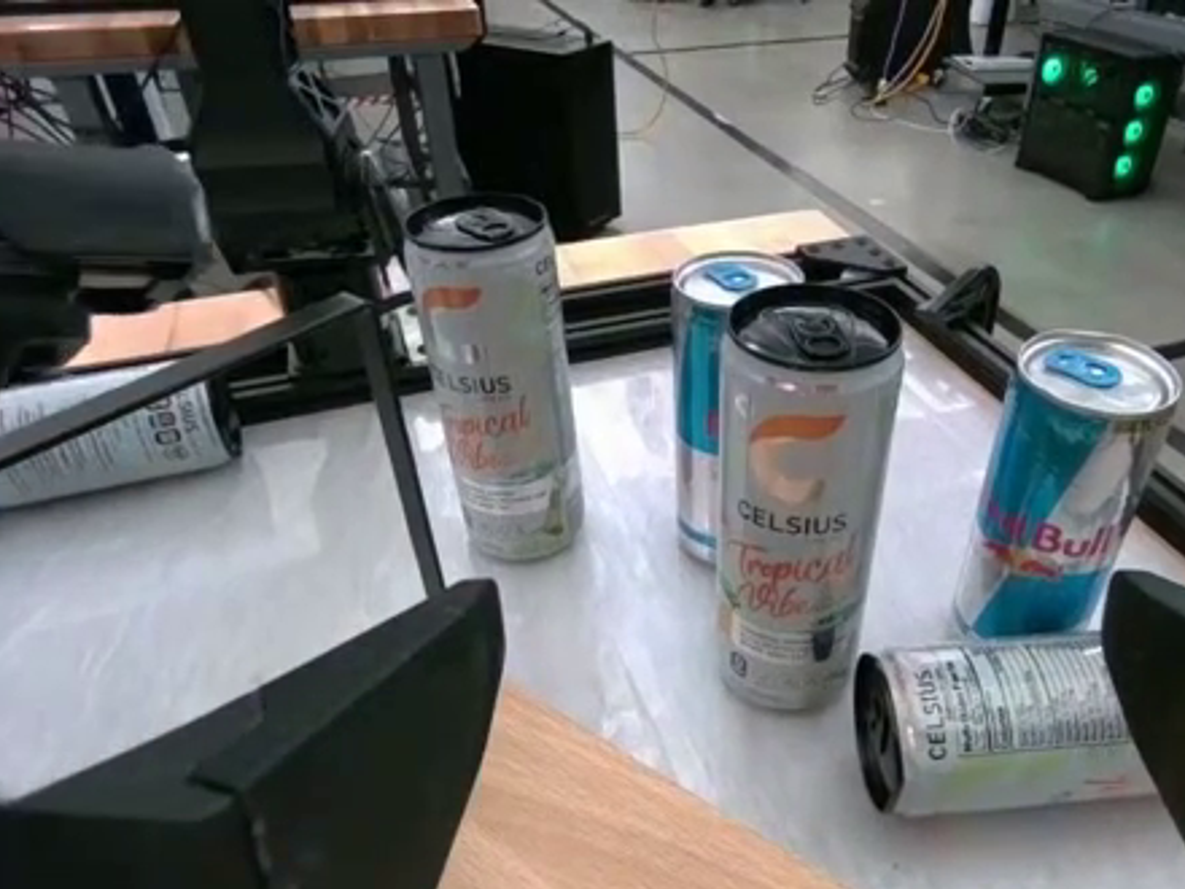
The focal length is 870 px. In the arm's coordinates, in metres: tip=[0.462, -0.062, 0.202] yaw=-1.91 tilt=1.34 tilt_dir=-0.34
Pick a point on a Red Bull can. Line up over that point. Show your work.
Red Bull can: pixel (1065, 486)
Where the gripper would land: below the picture
Gap right in the picture: about 0.105 m
Gap up in the picture: about 0.158 m
Picture right, in the arm's axes = (cos(yaw), sin(yaw)) = (cos(-1.91), sin(-1.91)) = (-0.333, -0.943)
Picture up, in the arm's axes = (-sin(yaw), cos(yaw)) = (0.943, -0.333)
Move = gap right * picture right + gap up * picture up = 0.105 * (-0.333, -0.943) + 0.158 * (0.943, -0.333) = (0.114, -0.152) m
New position = tip + move = (0.462, -0.062) + (0.114, -0.152) = (0.576, -0.214) m
Length of the move = sqrt(0.114^2 + (-0.152)^2) = 0.190 m
Already lined up (within 0.02 m)? 0.190 >= 0.02, so no
